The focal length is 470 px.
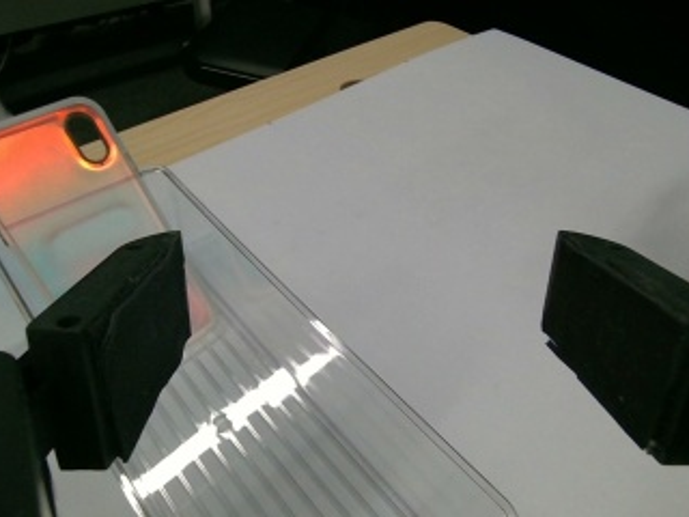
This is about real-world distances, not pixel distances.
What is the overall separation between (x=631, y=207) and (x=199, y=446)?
1.282 feet

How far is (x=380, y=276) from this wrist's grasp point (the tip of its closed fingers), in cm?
21.6

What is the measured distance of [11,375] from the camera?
0.203 ft

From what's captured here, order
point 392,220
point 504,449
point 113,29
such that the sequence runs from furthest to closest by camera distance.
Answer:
point 113,29
point 392,220
point 504,449

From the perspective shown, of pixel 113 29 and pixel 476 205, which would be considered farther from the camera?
pixel 113 29

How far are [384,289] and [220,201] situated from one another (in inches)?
5.75

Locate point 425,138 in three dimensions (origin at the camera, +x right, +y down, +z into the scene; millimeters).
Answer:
(77, -114, 447)

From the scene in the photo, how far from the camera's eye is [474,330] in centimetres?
30.4

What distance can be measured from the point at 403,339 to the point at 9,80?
5.957 feet

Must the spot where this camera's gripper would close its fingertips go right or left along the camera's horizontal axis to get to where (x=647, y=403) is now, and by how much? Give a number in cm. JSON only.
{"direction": "right", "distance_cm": 4.1}

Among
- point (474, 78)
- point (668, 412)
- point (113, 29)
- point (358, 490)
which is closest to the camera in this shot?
point (668, 412)

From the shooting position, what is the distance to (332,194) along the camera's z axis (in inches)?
14.92

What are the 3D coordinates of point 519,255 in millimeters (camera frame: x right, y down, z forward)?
(132, -2, 354)

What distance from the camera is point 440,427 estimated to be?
25.9 centimetres

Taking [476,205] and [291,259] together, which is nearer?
[291,259]

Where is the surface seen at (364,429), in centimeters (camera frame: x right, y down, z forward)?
(1.1, 9.3, 25.3)

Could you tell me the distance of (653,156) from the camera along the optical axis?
46.5 centimetres

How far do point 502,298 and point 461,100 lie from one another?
0.267m

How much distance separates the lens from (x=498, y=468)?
0.247m

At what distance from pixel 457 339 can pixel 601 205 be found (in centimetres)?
20.7

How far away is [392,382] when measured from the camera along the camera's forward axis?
0.274 m

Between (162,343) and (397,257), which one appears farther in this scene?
(397,257)

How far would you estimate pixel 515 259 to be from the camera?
1.150ft

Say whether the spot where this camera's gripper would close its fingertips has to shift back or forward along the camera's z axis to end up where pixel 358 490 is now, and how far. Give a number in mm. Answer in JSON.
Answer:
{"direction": "forward", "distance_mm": 120}

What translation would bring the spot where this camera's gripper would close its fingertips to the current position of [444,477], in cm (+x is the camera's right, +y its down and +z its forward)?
(4.3, 11.1, 12.9)

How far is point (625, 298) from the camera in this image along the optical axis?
0.081m

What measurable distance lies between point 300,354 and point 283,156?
196 mm
